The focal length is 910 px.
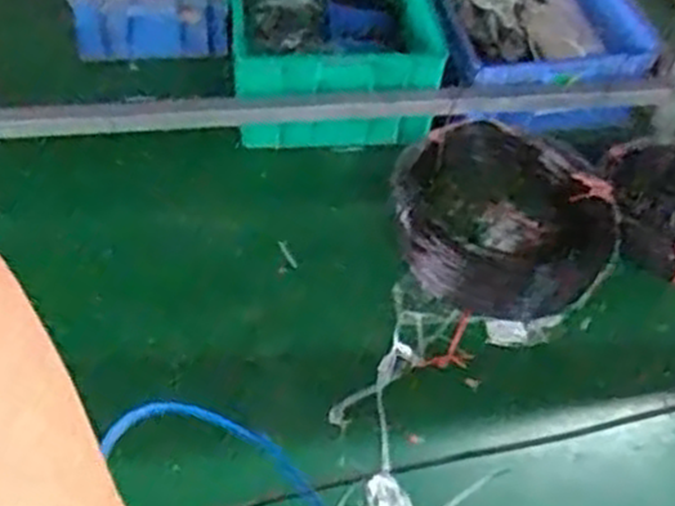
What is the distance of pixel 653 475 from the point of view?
1416 mm

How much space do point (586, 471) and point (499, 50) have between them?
3.384 ft

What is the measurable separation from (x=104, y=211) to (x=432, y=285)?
2.045 ft

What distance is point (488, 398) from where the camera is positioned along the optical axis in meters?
1.50

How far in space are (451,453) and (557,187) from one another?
60.1cm

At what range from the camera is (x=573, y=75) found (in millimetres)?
1824

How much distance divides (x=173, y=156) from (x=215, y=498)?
73.5cm

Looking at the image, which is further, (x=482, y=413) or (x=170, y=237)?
(x=170, y=237)

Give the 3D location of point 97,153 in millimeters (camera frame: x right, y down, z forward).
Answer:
(-468, -193, 1782)

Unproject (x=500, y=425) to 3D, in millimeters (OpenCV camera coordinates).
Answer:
(262, 277, 1463)

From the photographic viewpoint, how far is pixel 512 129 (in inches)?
71.07

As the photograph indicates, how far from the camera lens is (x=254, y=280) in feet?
5.42

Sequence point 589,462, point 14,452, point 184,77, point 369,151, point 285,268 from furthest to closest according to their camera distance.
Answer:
point 184,77 > point 369,151 > point 285,268 > point 589,462 > point 14,452

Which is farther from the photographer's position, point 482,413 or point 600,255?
point 600,255

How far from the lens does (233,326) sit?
1578 millimetres

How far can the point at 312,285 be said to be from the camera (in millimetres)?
1644

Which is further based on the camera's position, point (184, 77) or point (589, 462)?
point (184, 77)

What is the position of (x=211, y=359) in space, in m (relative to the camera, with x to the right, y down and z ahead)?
(-0.211, 0.180, 1.528)

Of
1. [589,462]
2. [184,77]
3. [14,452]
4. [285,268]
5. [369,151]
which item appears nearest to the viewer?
[14,452]

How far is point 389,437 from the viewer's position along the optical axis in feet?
4.70

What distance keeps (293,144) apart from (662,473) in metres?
0.91

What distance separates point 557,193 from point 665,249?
22.2 centimetres

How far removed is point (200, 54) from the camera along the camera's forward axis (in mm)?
1997
